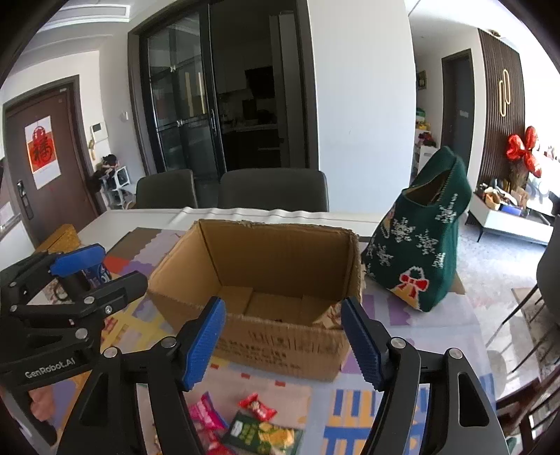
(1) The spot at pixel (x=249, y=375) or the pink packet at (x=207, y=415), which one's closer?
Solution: The pink packet at (x=207, y=415).
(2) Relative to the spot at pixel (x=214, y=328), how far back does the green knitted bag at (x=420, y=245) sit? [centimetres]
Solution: 17.4 centimeters.
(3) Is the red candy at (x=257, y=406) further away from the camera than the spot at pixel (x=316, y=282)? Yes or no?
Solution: No.
